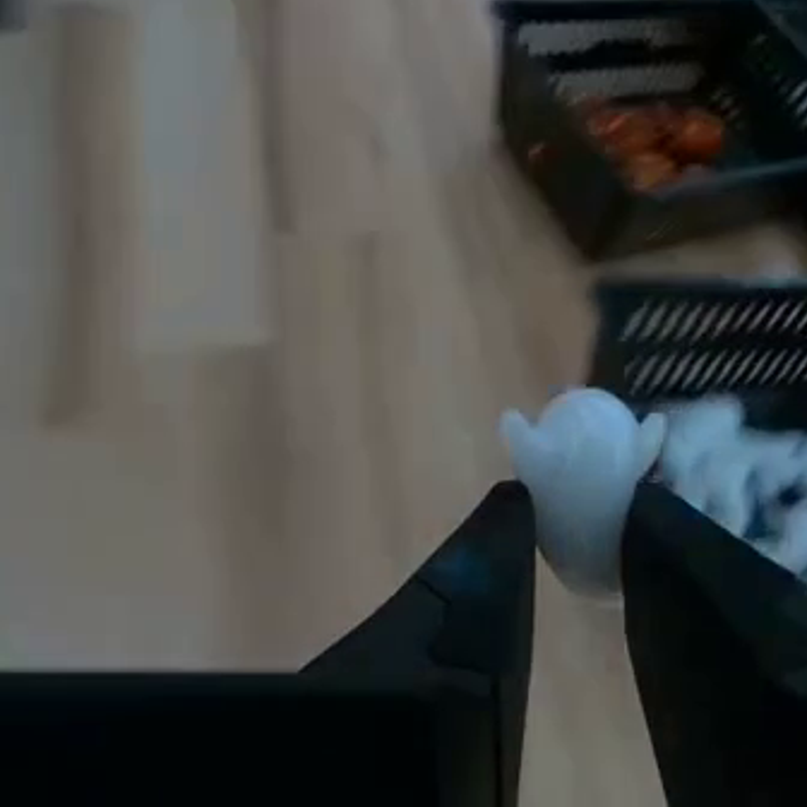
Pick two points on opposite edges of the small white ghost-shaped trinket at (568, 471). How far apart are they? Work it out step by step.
True span ≈ 2.5 cm
Endpoints: (543, 555), (593, 390)
Apparent span = sqrt((593 - 543)^2 + (555 - 390)^2) = 172 px
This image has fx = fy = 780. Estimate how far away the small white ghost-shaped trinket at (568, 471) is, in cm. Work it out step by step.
Depth = focal length * true span / apparent span = 780 * 2.5 / 172 = 11.3 cm
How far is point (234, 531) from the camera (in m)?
0.213
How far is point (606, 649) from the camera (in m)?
0.225
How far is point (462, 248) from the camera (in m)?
0.300
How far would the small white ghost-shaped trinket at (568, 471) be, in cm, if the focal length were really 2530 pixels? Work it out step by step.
Depth = focal length * true span / apparent span = 2530 * 2.5 / 172 = 36.8 cm
